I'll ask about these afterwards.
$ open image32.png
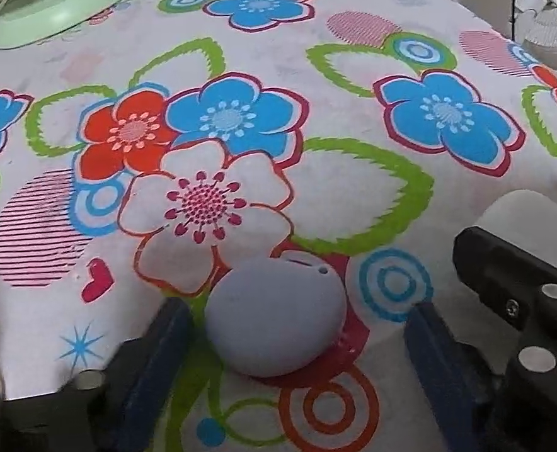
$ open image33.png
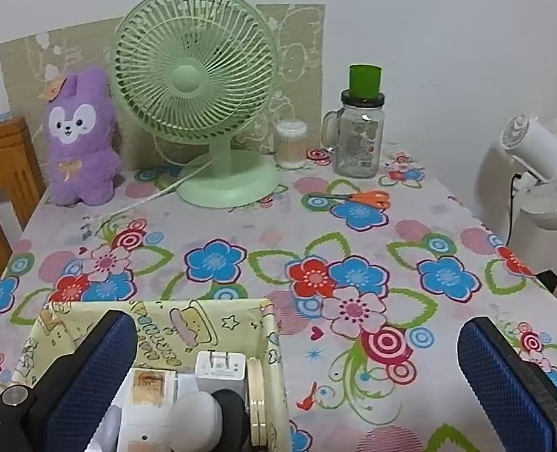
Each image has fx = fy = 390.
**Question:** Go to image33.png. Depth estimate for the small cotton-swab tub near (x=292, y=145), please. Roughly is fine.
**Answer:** About 66 cm

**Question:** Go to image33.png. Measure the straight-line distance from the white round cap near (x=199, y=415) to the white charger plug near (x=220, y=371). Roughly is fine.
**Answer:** About 4 cm

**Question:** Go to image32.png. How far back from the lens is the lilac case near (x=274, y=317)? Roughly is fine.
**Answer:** About 12 cm

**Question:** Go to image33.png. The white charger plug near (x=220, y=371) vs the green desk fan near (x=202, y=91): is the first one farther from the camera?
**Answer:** Nope

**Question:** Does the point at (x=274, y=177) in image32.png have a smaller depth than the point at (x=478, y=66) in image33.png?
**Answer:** Yep

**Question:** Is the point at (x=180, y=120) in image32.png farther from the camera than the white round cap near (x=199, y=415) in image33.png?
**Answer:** Nope

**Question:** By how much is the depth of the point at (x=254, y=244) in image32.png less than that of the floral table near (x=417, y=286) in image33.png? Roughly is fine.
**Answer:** 29 cm

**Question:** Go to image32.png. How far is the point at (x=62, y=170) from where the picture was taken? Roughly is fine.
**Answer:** About 17 cm

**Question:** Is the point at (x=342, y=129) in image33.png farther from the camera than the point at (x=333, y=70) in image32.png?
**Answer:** Yep

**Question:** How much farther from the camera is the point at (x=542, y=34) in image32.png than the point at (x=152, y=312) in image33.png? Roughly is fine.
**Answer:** 16 cm

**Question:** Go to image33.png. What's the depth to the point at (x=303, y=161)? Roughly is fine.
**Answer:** About 69 cm

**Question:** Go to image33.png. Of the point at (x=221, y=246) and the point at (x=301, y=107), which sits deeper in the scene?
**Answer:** The point at (x=301, y=107)

